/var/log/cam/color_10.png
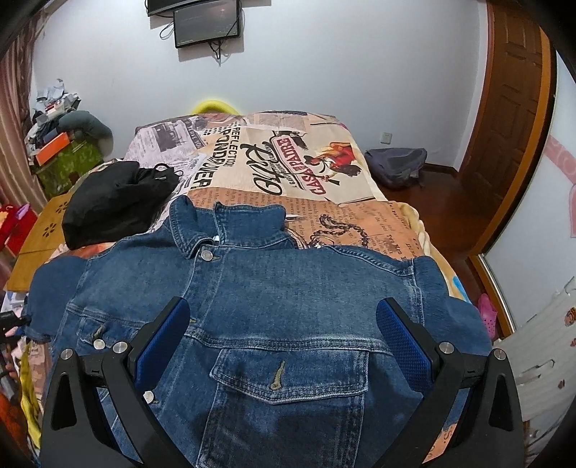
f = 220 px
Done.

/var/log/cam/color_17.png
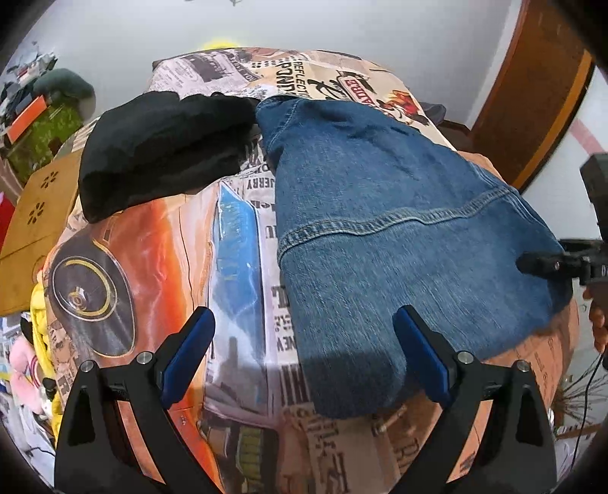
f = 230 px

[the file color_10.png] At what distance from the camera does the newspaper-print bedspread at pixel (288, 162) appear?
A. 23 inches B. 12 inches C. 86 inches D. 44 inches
A
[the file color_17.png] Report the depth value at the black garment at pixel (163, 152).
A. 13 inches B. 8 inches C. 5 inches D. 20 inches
B
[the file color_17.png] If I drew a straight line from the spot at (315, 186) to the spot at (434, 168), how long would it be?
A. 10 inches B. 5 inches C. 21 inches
B
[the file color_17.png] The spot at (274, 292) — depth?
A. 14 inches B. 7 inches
B
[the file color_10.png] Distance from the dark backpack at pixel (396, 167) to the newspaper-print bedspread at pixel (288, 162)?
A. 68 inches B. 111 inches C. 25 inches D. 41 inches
D
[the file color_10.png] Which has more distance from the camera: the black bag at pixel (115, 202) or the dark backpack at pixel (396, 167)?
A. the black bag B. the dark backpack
B
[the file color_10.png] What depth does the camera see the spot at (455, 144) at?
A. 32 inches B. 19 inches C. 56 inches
C
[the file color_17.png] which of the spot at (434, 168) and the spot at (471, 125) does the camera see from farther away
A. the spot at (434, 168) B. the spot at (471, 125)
B
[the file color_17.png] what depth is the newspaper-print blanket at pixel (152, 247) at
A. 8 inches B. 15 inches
A
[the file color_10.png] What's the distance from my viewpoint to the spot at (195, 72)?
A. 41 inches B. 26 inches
A
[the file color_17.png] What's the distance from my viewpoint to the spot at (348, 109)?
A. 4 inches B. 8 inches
B
